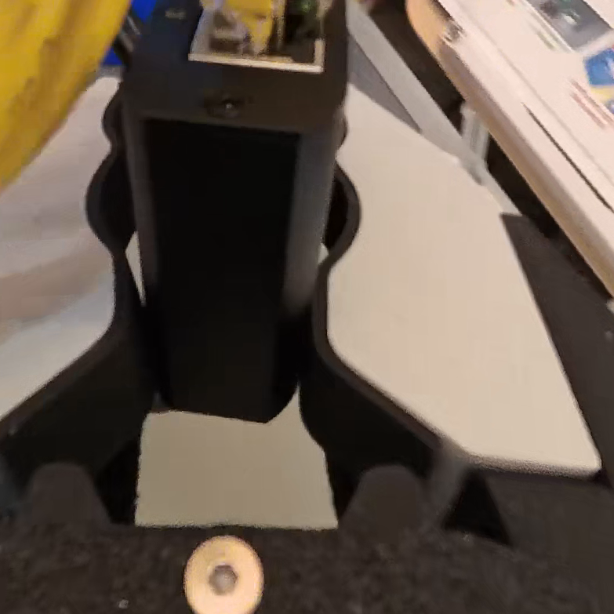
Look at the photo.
What's the depth to the surface at (x=495, y=209) in millimeters?
Answer: About 96 millimetres
dist the surface at (x=39, y=466) to the surface at (x=594, y=127) in millimeters?
Answer: About 355 millimetres
camera to the surface at (x=282, y=188) distance pls
Use millimeters.
Answer: About 68 millimetres
Measured from the camera, is the surface at (x=59, y=457) farther than the surface at (x=594, y=127)?
Answer: No
